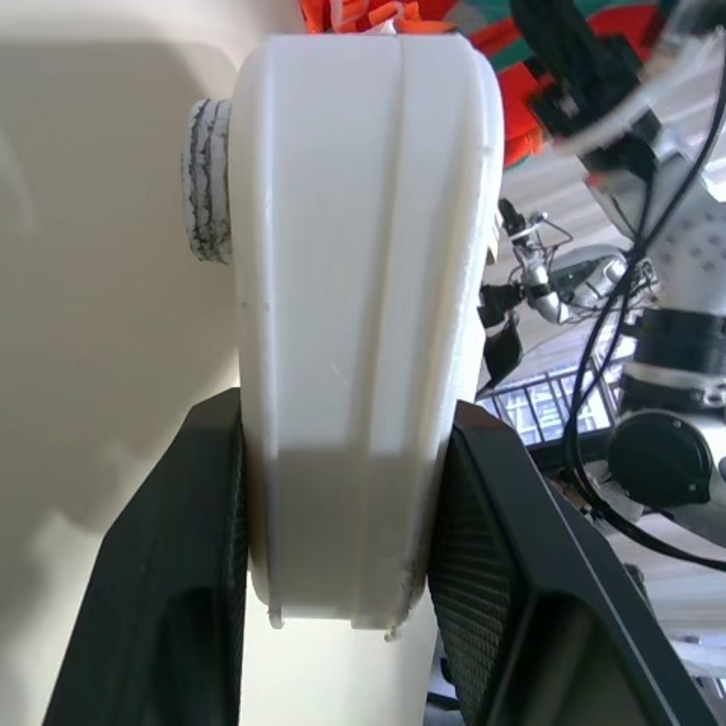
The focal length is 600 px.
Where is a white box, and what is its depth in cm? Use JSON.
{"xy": [359, 303], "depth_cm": 6.4}
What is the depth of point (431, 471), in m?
0.070
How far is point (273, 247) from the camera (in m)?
0.064
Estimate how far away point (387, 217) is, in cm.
6.3
